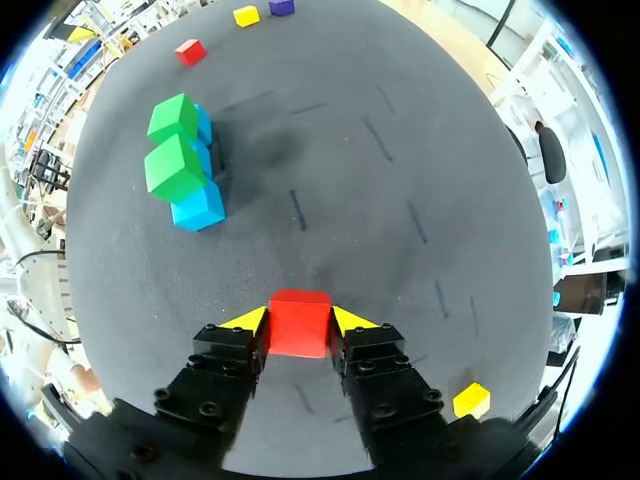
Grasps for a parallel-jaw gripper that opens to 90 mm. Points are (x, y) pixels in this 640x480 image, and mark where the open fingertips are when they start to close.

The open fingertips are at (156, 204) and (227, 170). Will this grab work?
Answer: Yes

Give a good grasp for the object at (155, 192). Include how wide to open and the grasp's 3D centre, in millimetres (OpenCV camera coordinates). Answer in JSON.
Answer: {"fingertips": [[160, 201], [221, 172]], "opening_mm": 56, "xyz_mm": [-83, -32, 130]}

